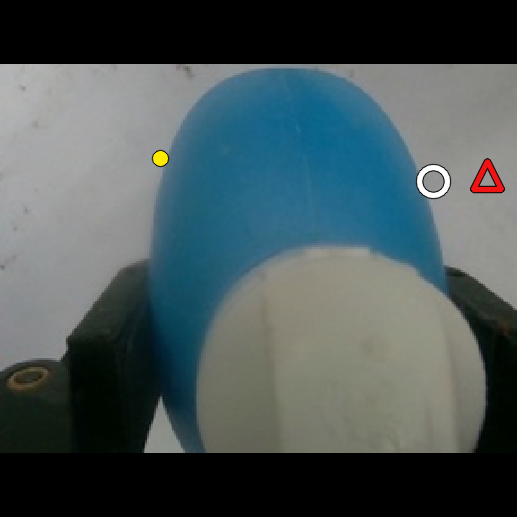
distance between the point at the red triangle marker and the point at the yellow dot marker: 17 centimeters
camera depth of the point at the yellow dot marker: 23 centimeters
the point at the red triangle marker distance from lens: 24 centimeters
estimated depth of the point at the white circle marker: 24 centimeters
